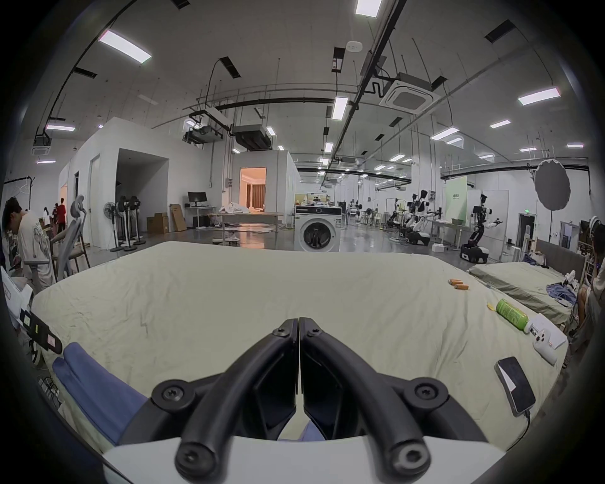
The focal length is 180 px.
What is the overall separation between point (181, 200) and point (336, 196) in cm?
640.9

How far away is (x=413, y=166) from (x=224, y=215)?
745.5 centimetres

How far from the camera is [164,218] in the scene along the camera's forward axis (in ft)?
14.248

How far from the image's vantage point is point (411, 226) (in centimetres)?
468.3

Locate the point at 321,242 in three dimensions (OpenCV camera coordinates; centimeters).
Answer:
(24.5, -0.3, 234.1)

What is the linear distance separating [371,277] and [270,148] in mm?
7543

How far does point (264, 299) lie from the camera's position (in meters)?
0.521

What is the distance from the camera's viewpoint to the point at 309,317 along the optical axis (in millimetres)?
445

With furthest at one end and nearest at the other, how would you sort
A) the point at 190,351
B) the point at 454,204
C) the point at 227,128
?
the point at 227,128, the point at 454,204, the point at 190,351

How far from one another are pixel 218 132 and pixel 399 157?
303.49 inches

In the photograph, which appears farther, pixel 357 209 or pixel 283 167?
pixel 357 209

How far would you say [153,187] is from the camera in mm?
4290

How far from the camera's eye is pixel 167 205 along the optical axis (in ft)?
14.484

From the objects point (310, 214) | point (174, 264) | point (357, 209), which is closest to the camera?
point (174, 264)

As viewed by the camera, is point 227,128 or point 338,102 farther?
point 227,128

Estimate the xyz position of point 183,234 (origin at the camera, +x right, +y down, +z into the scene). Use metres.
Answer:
(-3.440, -0.226, 4.456)

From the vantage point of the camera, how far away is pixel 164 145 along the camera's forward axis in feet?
12.418

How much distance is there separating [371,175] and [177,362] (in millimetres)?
8752

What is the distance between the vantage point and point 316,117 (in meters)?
7.287

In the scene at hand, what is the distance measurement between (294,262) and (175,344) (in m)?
0.644

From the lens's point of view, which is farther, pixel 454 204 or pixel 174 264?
pixel 454 204

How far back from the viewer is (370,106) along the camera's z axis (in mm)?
5686

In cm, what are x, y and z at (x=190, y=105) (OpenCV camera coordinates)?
(-453.0, -552.1, 487.0)
